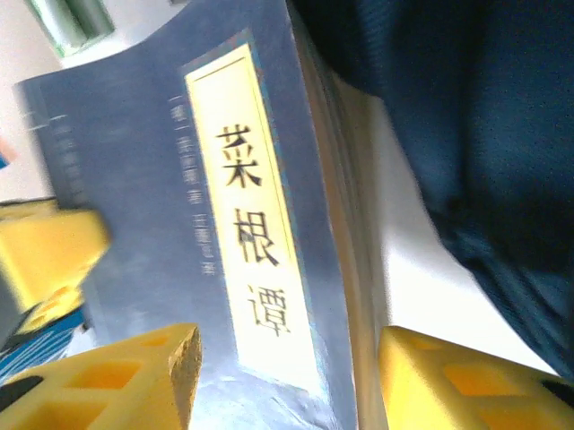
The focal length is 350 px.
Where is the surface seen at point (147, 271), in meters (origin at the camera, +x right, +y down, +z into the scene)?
(-0.056, 0.023, 0.143)

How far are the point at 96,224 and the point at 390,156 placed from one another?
0.406ft

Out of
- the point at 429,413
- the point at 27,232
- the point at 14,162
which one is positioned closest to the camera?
the point at 429,413

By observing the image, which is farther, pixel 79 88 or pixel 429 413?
pixel 79 88

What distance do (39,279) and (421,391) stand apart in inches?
5.23

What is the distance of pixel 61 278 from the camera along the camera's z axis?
0.133 meters

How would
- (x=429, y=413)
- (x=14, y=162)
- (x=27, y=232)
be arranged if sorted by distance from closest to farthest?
1. (x=429, y=413)
2. (x=27, y=232)
3. (x=14, y=162)

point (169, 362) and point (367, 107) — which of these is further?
point (367, 107)

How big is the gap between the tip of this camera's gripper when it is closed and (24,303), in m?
0.103

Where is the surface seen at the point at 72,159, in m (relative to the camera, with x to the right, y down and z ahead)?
(-0.086, -0.022, 0.141)

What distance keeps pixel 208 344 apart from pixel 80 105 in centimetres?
10.4

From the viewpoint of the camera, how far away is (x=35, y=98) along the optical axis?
0.446 feet

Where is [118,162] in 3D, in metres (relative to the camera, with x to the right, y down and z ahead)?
(-0.064, -0.020, 0.136)

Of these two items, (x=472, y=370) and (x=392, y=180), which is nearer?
(x=472, y=370)

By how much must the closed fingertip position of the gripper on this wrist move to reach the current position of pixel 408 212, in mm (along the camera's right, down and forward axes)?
(54, -35, 64)

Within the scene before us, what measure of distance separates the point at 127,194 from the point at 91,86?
0.138 ft

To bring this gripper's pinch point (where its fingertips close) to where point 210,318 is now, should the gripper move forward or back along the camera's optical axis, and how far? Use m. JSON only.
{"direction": "forward", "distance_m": 0.038}

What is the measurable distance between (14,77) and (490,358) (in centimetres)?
63.5

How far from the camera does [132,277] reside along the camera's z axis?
0.482ft

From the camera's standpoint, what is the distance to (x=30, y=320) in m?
0.137

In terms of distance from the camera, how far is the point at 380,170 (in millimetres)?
155

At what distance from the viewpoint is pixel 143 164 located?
132 mm

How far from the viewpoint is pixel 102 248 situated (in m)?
0.142

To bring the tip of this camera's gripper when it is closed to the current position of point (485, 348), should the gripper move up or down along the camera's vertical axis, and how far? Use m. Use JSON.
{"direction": "down", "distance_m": 0.032}

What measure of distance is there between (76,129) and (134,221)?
4.2cm

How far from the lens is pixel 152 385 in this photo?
0.063 metres

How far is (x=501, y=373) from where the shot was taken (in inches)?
2.63
